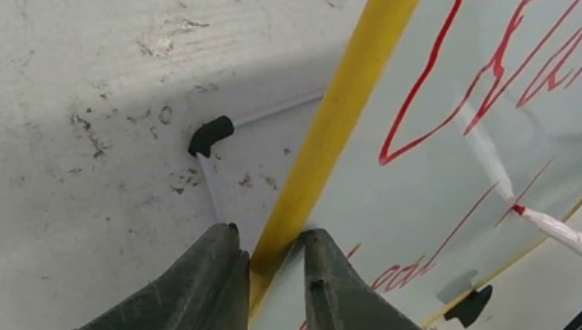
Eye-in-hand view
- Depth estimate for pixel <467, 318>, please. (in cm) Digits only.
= 43.5
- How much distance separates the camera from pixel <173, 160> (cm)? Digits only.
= 30.6
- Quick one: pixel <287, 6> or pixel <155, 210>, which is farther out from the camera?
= pixel <287, 6>
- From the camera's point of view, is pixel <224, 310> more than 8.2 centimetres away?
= yep
